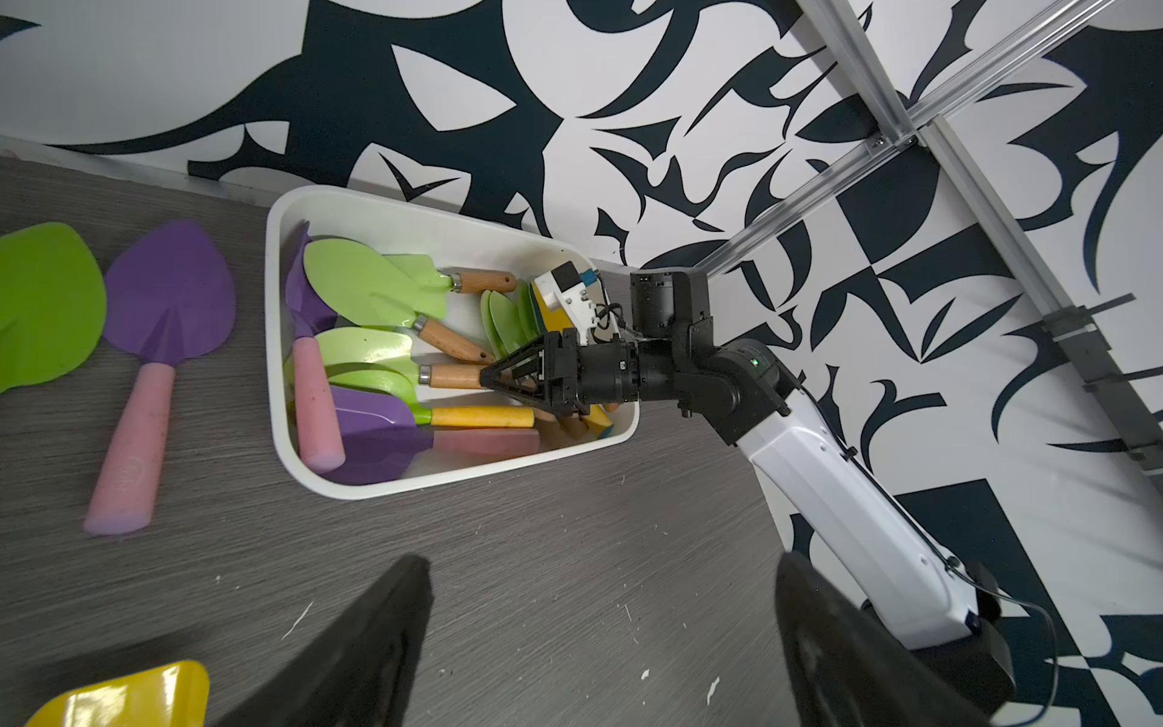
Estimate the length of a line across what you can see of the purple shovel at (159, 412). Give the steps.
True span ~ 21.1 cm
Opposite edges: (150, 519), (176, 222)
Span in pixels = sqrt((176 - 150)**2 + (519 - 222)**2) = 298 px
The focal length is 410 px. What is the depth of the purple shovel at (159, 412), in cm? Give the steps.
Depth = focal length * true span / span in pixels = 410 * 21.1 / 298 = 29.0 cm
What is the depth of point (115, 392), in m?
0.270
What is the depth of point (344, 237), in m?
0.386
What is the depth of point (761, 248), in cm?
80.2
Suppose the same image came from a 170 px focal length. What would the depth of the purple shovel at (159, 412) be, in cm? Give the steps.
Depth = focal length * true span / span in pixels = 170 * 21.1 / 298 = 12.0 cm
